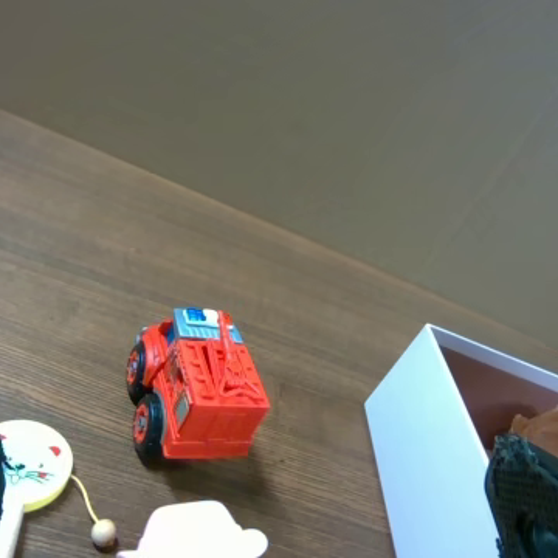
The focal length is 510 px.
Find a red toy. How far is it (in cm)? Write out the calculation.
Pixel: (194, 382)
Opposite edges: (196, 308), (199, 457)
Apparent span = sqrt((199 - 196)^2 + (457 - 308)^2) = 149 px
True span: about 8.3 cm
Depth = focal length * true span / apparent span = 510 * 8.3 / 149 = 28.4 cm
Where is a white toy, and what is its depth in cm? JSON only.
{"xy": [191, 529], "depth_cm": 21.9}
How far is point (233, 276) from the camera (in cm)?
49.4
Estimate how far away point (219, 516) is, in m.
0.229
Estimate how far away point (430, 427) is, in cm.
31.1
